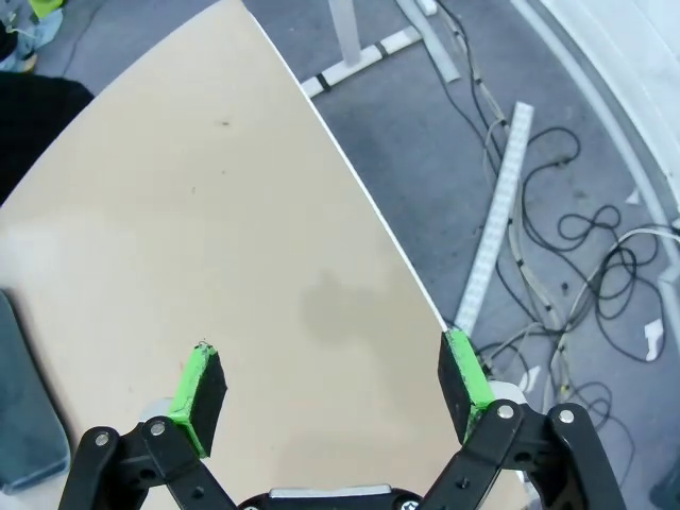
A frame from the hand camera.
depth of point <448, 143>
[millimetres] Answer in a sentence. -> I'd estimate 1005 mm.
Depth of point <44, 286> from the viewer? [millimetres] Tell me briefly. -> Close to 367 mm.
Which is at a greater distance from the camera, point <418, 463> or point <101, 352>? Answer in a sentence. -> Point <101, 352> sits farther back.
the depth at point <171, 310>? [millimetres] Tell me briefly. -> 334 mm, roughly.
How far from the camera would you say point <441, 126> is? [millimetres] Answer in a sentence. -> It's roughly 1010 mm from the lens.
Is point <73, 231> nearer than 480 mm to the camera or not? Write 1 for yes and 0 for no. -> 1
